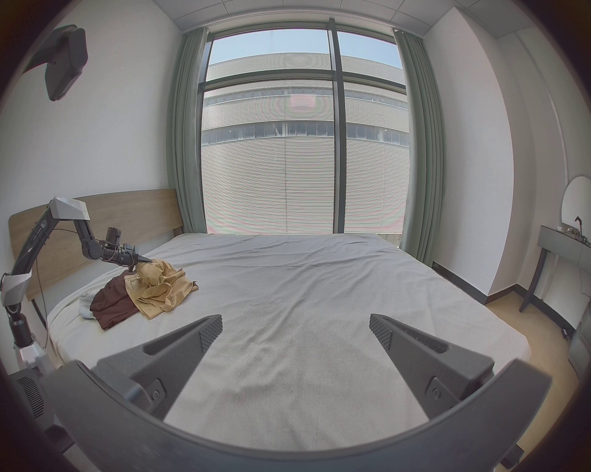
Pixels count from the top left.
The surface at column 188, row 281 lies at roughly 2 feet from the camera.
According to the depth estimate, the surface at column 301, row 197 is 5 feet from the camera.
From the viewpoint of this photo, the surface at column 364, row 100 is 4 feet away.
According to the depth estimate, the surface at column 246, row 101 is 4 feet from the camera.
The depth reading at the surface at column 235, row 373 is 1 foot.
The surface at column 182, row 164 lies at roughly 4 feet from the camera.
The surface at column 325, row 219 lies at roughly 5 feet from the camera.
